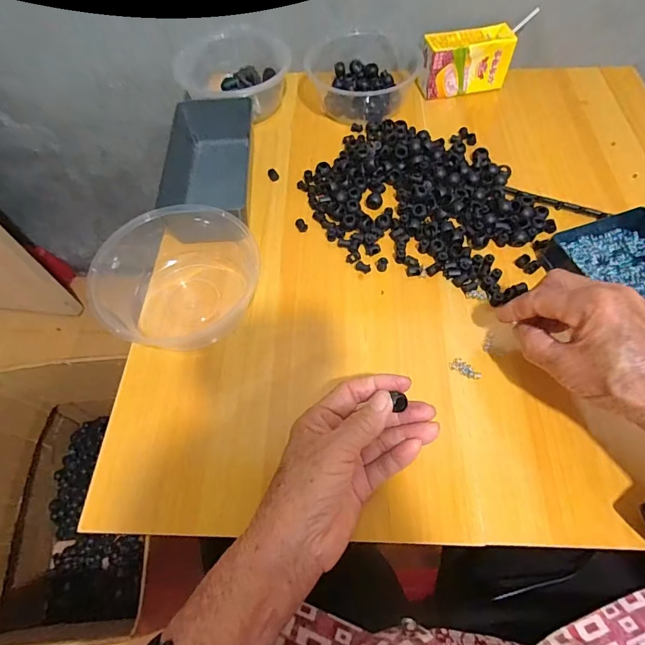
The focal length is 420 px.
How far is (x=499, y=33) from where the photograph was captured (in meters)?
0.53

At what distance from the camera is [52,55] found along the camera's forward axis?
0.62 meters

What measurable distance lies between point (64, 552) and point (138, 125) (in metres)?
0.74

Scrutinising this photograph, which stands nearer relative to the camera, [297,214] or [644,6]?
[297,214]

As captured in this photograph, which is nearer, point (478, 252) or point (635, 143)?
point (478, 252)

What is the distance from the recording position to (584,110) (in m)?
0.54

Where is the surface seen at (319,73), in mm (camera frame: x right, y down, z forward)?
(-4, -341, 577)

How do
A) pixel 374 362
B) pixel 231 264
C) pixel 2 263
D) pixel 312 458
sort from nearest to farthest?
pixel 312 458 → pixel 374 362 → pixel 231 264 → pixel 2 263

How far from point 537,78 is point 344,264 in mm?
415

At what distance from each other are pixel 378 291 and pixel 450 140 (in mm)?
243

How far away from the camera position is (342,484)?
26.1 cm

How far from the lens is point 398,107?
553 mm

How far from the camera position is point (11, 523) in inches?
25.26

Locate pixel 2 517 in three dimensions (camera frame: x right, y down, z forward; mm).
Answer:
(-476, 290, 628)

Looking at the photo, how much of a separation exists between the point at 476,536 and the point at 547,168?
41.5cm

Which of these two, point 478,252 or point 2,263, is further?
point 2,263

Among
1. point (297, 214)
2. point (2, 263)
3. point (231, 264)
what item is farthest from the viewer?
point (2, 263)

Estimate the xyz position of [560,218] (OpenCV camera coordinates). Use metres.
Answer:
(0.253, -0.111, 0.449)

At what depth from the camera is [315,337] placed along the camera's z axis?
0.39m

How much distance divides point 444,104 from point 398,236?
0.25 metres

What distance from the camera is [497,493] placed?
1.032 ft

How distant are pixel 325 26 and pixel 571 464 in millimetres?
573

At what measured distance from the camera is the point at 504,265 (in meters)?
0.42
